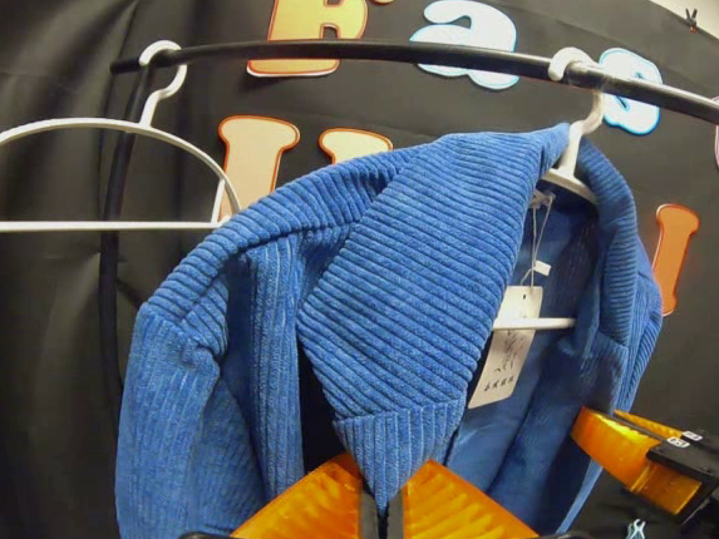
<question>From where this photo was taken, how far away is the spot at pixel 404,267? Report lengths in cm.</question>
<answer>13.4 cm</answer>
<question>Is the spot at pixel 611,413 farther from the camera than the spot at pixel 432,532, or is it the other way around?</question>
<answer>The spot at pixel 611,413</answer>
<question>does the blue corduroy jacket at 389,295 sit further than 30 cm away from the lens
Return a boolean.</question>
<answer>False</answer>
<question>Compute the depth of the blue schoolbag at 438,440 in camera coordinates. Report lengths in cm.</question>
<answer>Can't see any blue schoolbag</answer>
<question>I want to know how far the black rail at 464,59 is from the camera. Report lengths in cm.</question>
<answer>20.8 cm</answer>
